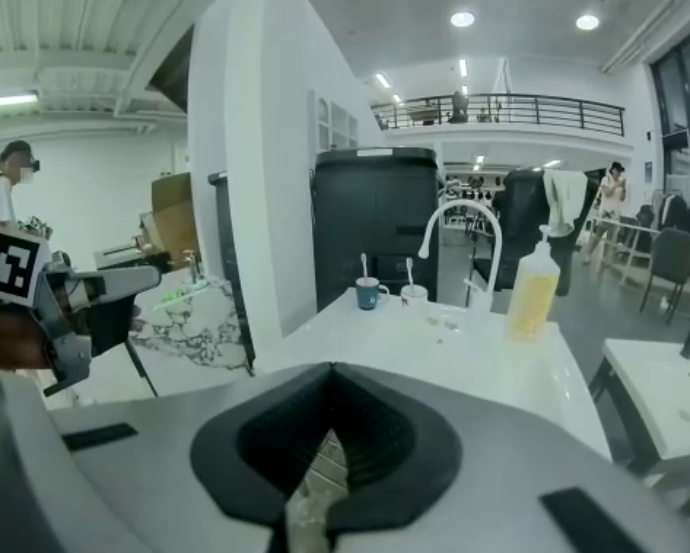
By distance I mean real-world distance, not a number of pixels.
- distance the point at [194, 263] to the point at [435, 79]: 6.44 m
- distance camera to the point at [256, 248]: 0.74 m
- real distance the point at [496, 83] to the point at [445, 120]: 1.62 m
